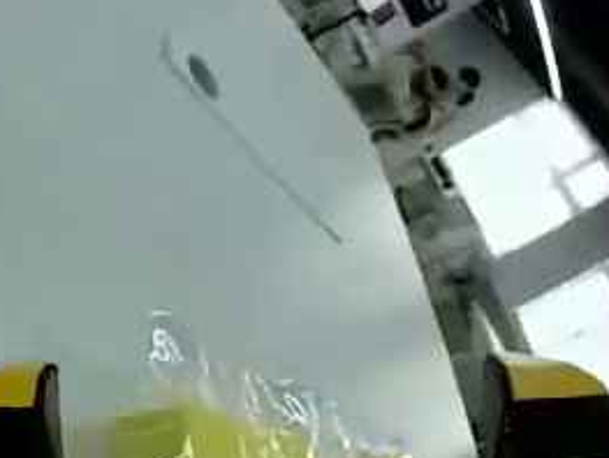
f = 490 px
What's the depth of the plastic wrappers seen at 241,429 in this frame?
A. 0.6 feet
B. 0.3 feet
A
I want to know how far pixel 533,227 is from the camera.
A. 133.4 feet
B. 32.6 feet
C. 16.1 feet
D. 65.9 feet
C
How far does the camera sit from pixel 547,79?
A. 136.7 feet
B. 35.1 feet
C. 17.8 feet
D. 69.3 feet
C
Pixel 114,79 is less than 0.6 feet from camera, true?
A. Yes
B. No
B
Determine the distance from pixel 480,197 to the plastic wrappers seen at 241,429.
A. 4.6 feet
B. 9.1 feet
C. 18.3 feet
C
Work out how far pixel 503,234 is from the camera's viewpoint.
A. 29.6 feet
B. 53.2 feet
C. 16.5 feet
C
